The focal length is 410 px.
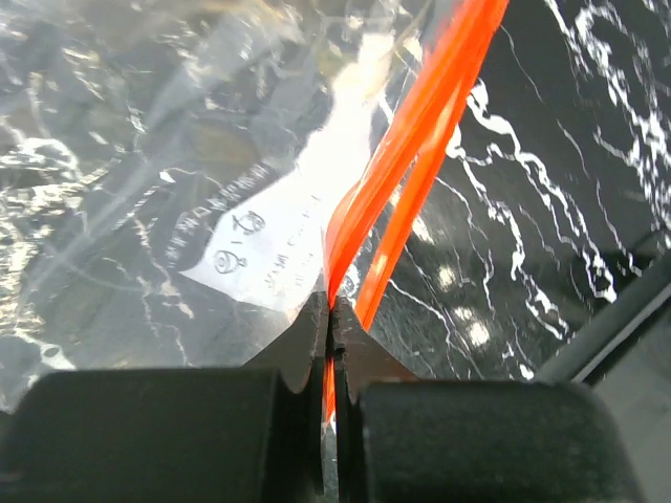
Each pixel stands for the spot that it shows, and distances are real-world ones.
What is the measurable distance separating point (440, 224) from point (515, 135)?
0.332 feet

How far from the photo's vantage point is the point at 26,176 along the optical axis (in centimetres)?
22.0

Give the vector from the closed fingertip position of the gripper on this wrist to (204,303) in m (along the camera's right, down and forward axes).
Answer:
(-0.076, 0.009, 0.092)

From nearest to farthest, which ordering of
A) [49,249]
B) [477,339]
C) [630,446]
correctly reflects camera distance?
[49,249]
[477,339]
[630,446]

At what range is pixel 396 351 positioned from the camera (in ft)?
0.900

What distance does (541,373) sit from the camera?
307 mm

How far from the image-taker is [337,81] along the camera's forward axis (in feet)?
0.916

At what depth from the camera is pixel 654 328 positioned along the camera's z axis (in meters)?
0.345

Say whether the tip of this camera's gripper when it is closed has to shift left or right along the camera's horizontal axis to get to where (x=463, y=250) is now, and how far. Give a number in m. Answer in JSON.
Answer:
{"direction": "right", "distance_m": 0.094}

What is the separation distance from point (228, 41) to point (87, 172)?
119 millimetres

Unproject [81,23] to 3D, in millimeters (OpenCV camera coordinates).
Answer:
(-149, -135, 235)

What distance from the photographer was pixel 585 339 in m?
0.323

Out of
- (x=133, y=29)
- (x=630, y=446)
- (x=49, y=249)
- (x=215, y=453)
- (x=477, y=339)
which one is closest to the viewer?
(x=215, y=453)

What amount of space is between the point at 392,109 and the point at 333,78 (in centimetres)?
4.7

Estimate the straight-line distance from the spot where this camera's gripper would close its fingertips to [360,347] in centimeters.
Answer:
5.1

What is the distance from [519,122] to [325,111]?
0.160m

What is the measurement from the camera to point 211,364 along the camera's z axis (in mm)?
240

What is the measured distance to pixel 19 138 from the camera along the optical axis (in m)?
0.221

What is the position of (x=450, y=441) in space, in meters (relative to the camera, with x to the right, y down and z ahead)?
(0.009, 0.015, 0.032)

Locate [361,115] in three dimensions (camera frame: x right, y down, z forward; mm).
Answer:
(17, -97, 282)

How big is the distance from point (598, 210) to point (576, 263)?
52 mm

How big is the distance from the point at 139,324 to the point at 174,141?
109 mm

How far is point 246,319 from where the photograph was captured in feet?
0.813

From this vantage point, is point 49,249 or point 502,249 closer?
point 49,249

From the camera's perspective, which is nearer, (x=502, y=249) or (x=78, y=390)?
(x=78, y=390)

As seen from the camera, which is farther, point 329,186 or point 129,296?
point 329,186

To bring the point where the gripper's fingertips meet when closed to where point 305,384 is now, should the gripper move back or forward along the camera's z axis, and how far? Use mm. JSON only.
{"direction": "back", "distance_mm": 77}
